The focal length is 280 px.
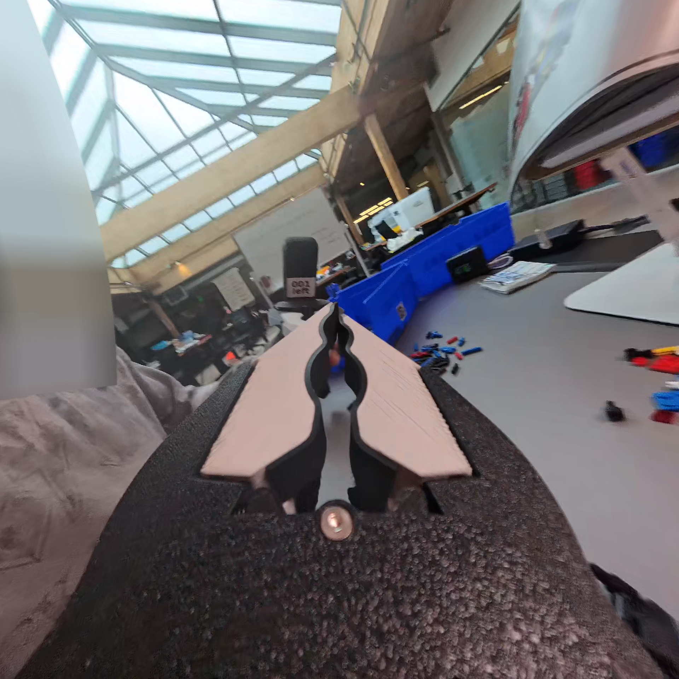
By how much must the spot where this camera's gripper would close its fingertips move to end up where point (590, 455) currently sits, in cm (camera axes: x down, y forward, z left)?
(8.6, 2.2, -15.4)

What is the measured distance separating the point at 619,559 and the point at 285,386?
17.2cm

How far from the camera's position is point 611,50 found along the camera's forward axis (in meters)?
0.178

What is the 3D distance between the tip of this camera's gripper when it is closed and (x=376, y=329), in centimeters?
30.5

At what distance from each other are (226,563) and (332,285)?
2688 millimetres

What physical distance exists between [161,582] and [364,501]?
0.207 meters

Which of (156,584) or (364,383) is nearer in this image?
(156,584)

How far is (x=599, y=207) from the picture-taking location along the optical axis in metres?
3.013

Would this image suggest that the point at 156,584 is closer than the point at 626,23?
Yes

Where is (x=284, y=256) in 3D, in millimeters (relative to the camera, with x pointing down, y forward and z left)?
(-105, 363, 70)

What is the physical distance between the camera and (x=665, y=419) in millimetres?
169

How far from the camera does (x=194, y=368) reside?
406.7 cm

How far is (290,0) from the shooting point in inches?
165.48

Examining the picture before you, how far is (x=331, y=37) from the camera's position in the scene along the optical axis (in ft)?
15.338

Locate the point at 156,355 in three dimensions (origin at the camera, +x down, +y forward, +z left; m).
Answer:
(0.184, 3.259, 2.090)

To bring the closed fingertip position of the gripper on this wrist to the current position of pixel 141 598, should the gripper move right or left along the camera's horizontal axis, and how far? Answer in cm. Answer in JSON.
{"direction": "left", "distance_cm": 3.0}

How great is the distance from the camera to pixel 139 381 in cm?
42.9

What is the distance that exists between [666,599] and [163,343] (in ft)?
18.214

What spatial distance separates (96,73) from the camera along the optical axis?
4299mm

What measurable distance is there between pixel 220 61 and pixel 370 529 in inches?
268.05

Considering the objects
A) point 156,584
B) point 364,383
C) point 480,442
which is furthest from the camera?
point 364,383

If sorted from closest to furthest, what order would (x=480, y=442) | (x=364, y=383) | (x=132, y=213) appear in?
1. (x=480, y=442)
2. (x=364, y=383)
3. (x=132, y=213)

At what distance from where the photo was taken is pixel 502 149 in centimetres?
478.6

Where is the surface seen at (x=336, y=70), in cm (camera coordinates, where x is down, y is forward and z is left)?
(-471.3, 498.6, 4.6)

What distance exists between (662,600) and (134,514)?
0.191 metres

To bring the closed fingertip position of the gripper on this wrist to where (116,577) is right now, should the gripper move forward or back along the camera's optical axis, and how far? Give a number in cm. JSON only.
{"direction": "back", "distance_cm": 10.5}

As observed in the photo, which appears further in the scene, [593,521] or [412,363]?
[593,521]
